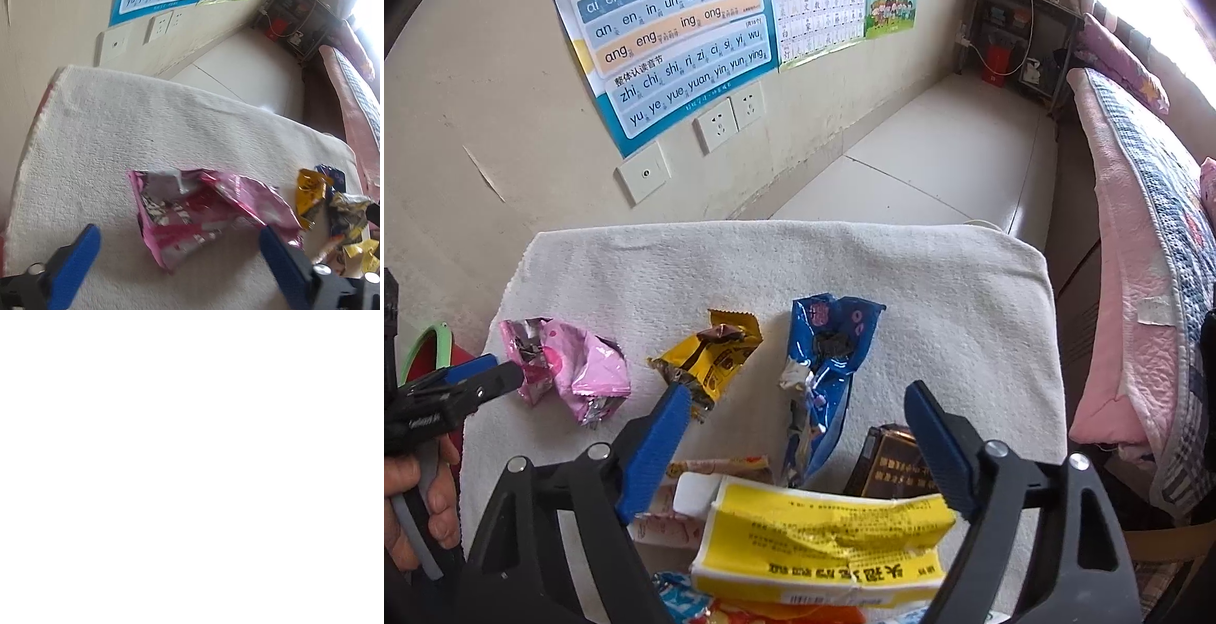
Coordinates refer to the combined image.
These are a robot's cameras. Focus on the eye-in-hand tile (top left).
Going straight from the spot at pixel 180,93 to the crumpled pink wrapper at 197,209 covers 5.1 in.
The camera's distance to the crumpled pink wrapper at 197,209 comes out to 5.8 in.
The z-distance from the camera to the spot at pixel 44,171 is 5.0 in.
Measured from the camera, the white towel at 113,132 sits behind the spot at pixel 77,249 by 3.4 in.
